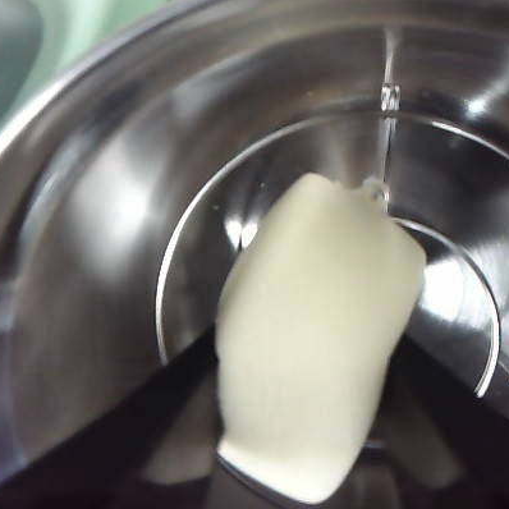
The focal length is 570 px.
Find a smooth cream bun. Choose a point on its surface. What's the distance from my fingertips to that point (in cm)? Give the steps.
Where the fingertips would meet: at (303, 338), depth ≈ 12.3 cm
Smooth cream bun: at (315, 343), depth ≈ 9.2 cm
Forward = object depth − fingertip depth = 9.2 − 12.3 = -3.1 cm
Right of the fingertips ≈ 0.2 cm
Down from the fingertips ≈ -0.7 cm
Straight-line distance = √(forward² + right² + down²) = √((-3.1)² + 0.2² + (-0.7)²) = 3.2 cm
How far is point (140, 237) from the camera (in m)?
0.132
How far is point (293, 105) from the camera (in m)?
0.132
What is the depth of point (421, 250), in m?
0.108
